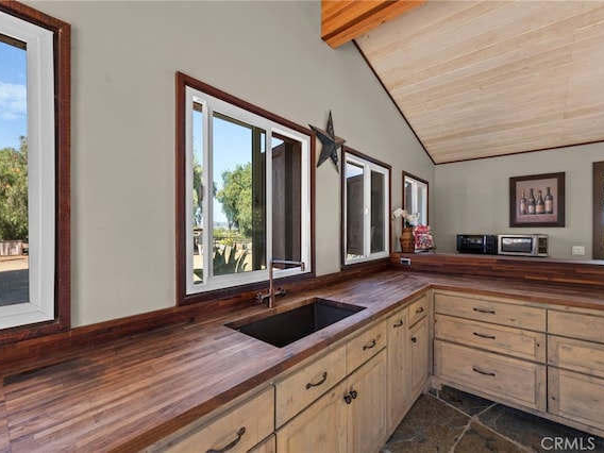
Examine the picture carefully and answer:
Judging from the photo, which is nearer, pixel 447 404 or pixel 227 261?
pixel 227 261

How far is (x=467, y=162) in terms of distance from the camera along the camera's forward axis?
13.2 feet

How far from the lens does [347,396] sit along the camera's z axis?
1.27 meters

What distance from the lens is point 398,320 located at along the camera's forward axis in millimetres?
1752

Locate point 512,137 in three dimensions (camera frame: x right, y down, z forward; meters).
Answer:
(2.50, -1.06, 3.37)

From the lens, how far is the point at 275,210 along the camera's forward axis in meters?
2.24

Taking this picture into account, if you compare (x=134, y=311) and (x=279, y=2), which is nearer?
(x=134, y=311)

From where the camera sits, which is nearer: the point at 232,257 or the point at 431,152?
the point at 232,257

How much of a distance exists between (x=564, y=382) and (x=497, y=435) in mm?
528

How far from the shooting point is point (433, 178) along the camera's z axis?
4.25 m

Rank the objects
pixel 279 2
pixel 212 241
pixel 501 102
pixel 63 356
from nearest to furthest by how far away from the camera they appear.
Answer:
1. pixel 63 356
2. pixel 212 241
3. pixel 279 2
4. pixel 501 102

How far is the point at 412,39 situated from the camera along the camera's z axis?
2466 millimetres

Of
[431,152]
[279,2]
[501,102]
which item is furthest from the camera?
[431,152]

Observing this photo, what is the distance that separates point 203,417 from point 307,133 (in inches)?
70.4

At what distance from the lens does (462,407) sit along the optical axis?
2.04m

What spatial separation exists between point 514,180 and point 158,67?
4190 mm

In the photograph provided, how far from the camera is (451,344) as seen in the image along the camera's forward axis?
2153 millimetres

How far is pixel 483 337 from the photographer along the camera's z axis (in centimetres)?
202

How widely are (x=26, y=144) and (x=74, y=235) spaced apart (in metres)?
0.34

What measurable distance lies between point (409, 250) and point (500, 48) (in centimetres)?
200

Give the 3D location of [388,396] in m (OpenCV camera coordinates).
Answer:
(0.50, 0.98, 1.64)

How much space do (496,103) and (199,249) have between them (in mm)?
3202

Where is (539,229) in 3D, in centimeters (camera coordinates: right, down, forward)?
(300, 3, 357)
